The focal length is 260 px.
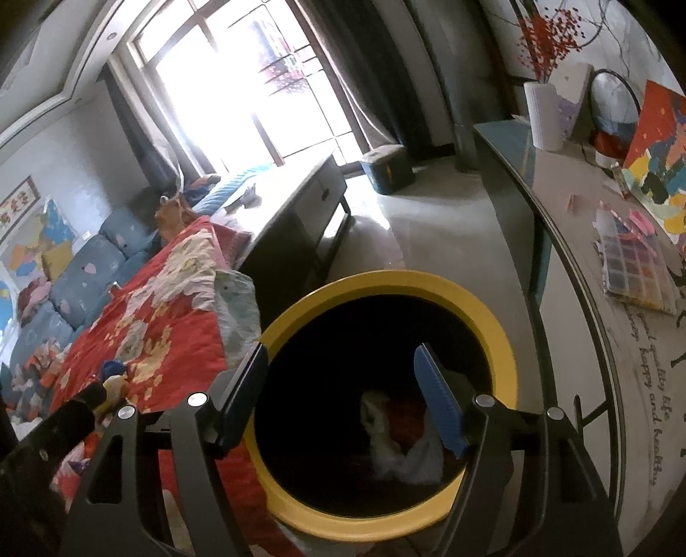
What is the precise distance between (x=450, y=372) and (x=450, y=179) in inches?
63.68

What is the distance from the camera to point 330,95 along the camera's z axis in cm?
173.2

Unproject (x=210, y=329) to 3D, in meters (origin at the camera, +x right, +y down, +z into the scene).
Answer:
(-0.146, 0.053, 0.264)

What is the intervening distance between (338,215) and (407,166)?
56.1 cm

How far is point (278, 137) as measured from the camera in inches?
82.55

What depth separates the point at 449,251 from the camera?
101.5cm

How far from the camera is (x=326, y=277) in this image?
1.210m

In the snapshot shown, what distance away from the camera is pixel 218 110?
6.327 ft

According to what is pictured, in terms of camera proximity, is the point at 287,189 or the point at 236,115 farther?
the point at 236,115

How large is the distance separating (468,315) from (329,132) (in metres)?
2.221

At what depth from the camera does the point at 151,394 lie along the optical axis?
20.5 centimetres

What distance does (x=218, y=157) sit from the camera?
2.307 m

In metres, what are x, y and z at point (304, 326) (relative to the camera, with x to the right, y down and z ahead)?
(-0.044, 0.053, 0.308)

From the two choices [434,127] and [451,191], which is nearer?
[451,191]

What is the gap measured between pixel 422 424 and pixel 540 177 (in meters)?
0.558

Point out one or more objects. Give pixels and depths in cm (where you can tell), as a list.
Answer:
- long side table (570, 265)
- yellow-rimmed bin (388, 285): 28.4 cm
- white vase (543, 115)

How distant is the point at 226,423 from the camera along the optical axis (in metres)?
0.068
